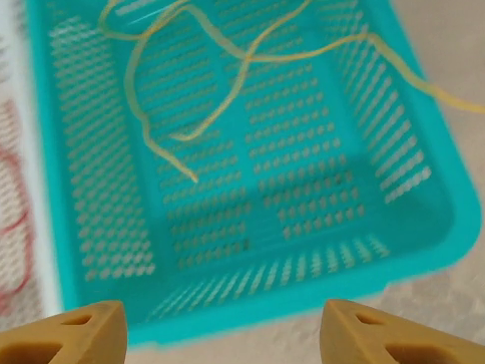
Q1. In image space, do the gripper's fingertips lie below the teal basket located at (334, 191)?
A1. Yes.

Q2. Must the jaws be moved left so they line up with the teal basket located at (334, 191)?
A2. No.

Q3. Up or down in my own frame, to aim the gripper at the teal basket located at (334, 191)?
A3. Down.

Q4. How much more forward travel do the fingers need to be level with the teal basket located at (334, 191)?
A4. Approx. 8.7 inches.

